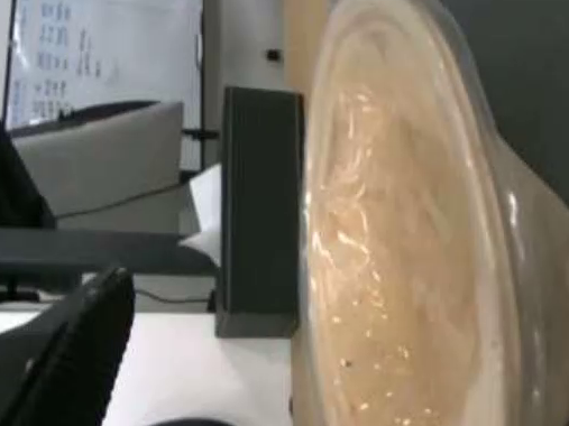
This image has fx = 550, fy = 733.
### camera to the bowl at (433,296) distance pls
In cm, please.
22.6

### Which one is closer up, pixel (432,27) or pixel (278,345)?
pixel (432,27)

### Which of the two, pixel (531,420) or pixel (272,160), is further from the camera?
pixel (272,160)

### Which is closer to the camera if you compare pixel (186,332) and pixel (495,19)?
pixel (495,19)

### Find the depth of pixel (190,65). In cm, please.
278.1

